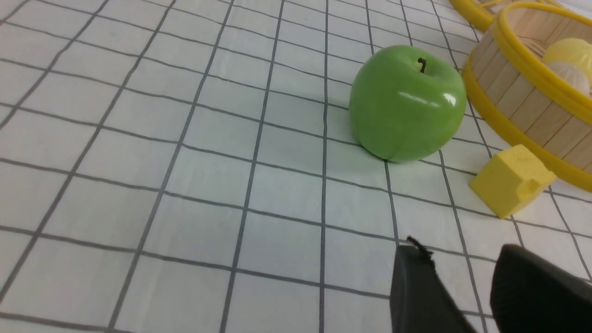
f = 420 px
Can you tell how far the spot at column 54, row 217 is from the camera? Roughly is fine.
The spot at column 54, row 217 sits about 8 inches away.
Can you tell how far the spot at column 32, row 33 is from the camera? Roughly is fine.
The spot at column 32, row 33 sits about 12 inches away.
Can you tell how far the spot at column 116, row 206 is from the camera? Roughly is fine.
The spot at column 116, row 206 sits about 9 inches away.
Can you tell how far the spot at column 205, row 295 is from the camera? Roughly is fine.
The spot at column 205, row 295 sits about 8 inches away.
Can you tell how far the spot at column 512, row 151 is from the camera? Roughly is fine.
The spot at column 512, row 151 sits about 12 inches away.
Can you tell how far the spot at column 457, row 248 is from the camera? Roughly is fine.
The spot at column 457, row 248 sits about 11 inches away.
